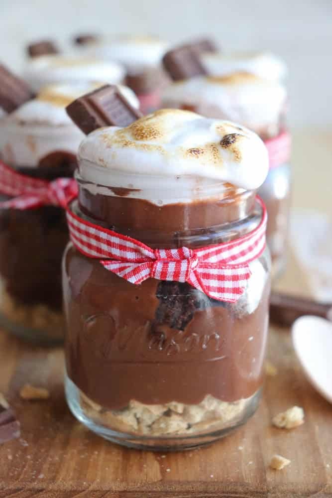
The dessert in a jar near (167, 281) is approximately 67 millimeters in width.
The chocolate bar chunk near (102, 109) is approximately 13 millimeters in width.
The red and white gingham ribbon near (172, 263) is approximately 10 millimeters in width.
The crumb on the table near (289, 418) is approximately 7 millimeters in width.
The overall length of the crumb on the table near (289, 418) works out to 11 millimeters.
